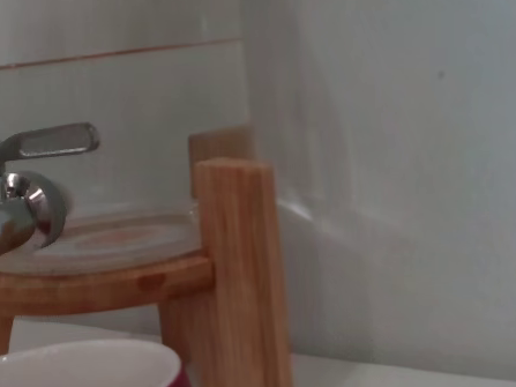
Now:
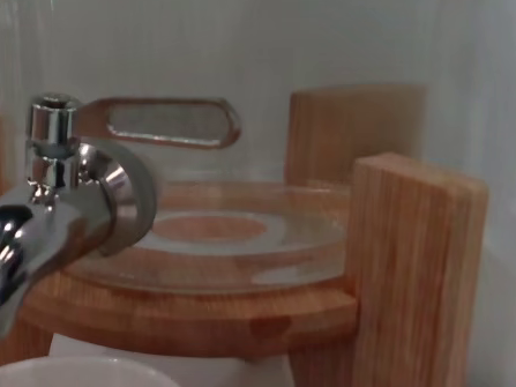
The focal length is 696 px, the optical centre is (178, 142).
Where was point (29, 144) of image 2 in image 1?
out of view
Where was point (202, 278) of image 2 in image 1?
[104, 261]
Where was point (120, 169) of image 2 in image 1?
[39, 190]
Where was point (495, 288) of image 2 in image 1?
[351, 269]
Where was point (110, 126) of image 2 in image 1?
[21, 151]
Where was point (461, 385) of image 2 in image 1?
[283, 307]
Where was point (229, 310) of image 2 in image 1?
[122, 276]
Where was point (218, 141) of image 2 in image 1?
[85, 148]
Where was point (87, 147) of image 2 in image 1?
[12, 175]
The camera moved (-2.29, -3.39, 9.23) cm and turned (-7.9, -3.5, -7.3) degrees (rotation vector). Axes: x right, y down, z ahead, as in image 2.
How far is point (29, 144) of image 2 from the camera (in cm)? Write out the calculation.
In image 1: out of view, so can't triangulate
Estimated depth ≈ 17.1 cm
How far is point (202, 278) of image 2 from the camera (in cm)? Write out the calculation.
In image 1: (104, 261)
Lens distortion: small
Corrected for the turn = (104, 261) rotated by (7.9, 3.5, 7.3) degrees = (139, 156)
Shift in y = 156 - 278 = -122 px
Pixels from centre = 156 - 142 = 14 px
Depth = (focal length · move down - pixels from centre · move ahead) / shift = (696 · (-3.39) - 14 · 9.23) / (-122) = (-2359.44 - 129.22) / (-122) = -2488.66 / (-122) = 20.4 cm
